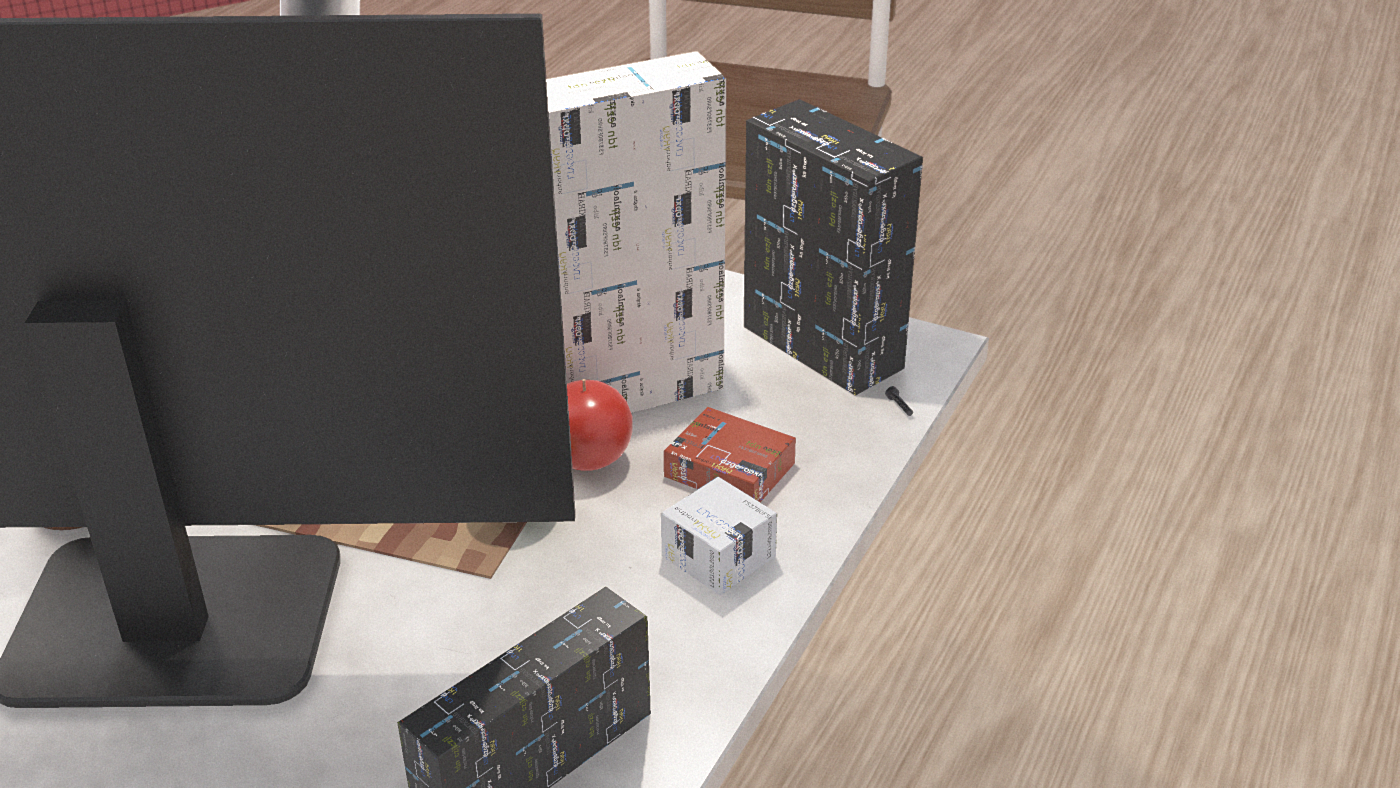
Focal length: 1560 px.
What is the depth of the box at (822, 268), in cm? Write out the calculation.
Actual size ≈ 22.4 cm
Opposite edges: (814, 370), (836, 116)
Size in the image = √((836 − 814)² + (370 − 116)²) = 255 px
Depth = focal length × actual size / size in the image = 1560 × 22.4 / 255 = 137.0 cm
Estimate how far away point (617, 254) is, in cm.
124.1
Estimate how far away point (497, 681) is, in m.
0.96
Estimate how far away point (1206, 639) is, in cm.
219.6
